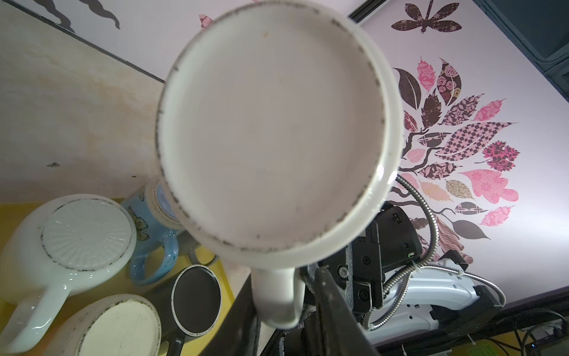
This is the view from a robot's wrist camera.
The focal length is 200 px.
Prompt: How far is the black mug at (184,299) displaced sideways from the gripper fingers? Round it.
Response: Left 13 cm

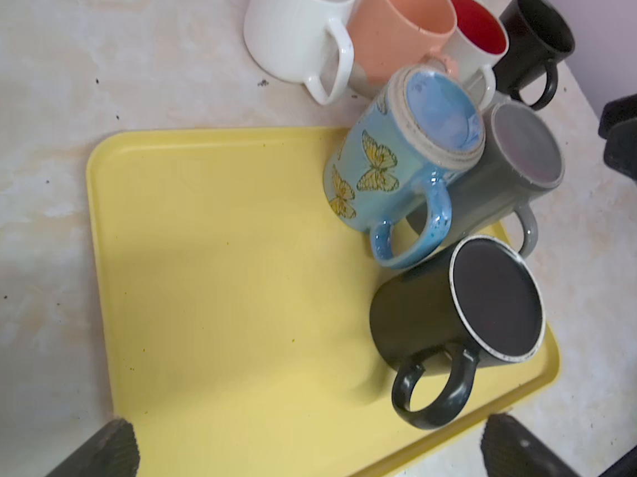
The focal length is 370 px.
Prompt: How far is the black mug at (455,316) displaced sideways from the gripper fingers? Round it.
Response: Right 9 cm

